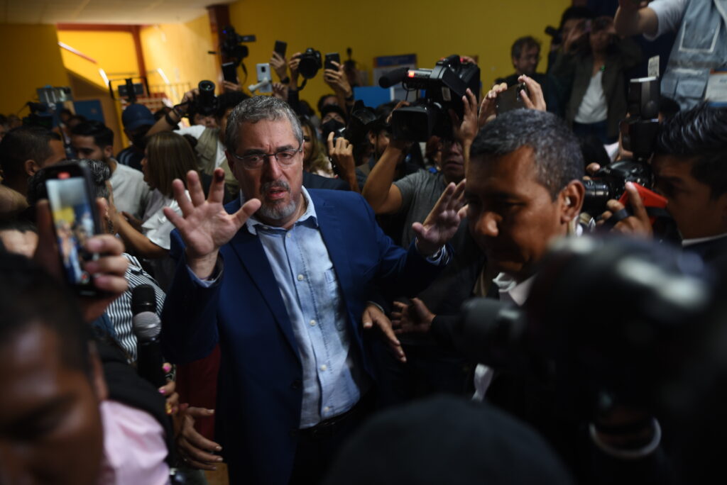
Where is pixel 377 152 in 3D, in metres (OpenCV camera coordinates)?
(0.08, -0.53, 2.86)

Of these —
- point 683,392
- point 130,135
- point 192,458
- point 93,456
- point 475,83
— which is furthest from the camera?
point 130,135

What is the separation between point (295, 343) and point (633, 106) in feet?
4.34

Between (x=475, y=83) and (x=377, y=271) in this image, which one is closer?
(x=377, y=271)

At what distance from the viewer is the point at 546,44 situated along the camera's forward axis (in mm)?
5078

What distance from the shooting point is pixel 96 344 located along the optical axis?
2.65 ft

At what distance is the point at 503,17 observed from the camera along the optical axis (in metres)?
5.39

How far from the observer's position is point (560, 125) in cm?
108

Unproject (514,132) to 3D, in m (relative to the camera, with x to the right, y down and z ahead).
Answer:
(0.31, -0.23, 1.00)

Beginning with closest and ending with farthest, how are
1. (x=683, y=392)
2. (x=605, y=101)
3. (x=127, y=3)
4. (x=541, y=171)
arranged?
(x=683, y=392) < (x=541, y=171) < (x=605, y=101) < (x=127, y=3)

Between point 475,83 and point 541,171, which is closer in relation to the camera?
point 541,171

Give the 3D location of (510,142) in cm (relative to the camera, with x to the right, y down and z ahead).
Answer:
(30, -20, 99)

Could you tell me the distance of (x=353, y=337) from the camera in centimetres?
151

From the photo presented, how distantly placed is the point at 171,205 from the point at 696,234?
99.5 inches

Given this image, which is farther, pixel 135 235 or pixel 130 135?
pixel 130 135

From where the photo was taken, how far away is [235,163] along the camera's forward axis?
4.98ft

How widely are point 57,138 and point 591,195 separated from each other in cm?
318

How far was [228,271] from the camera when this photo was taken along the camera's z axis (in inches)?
54.3

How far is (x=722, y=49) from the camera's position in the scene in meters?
2.21

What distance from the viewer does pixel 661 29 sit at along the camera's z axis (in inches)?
95.5

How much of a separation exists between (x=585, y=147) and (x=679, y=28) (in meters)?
0.76

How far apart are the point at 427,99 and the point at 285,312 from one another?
1066 mm

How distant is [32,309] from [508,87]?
1.73 metres
